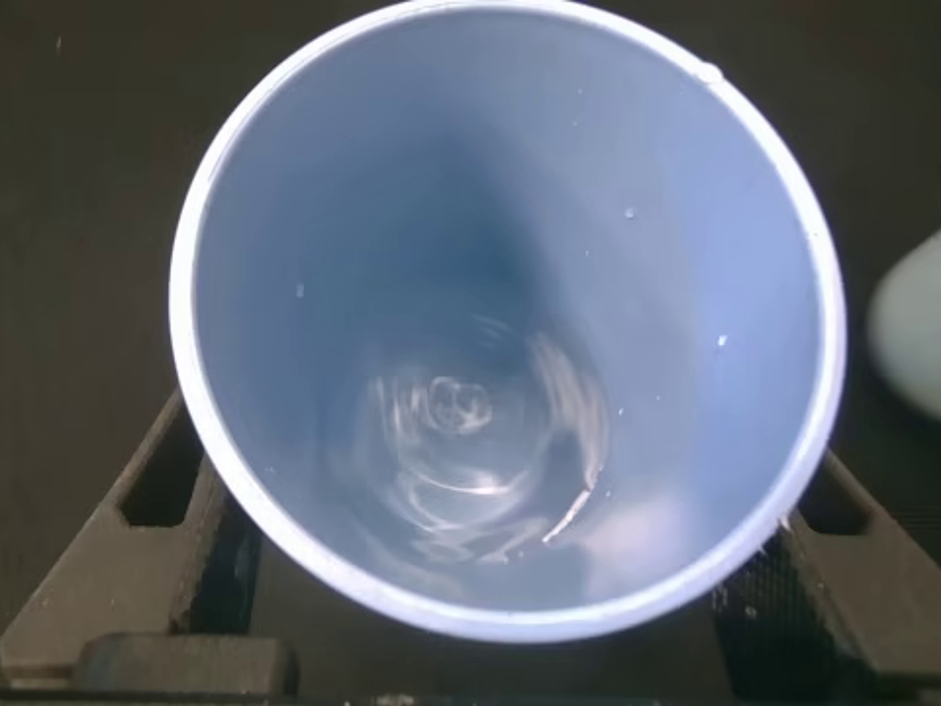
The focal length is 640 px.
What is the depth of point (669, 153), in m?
0.096
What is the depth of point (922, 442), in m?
0.208
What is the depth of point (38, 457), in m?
0.217
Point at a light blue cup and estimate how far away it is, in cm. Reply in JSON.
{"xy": [528, 477], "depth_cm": 15.1}
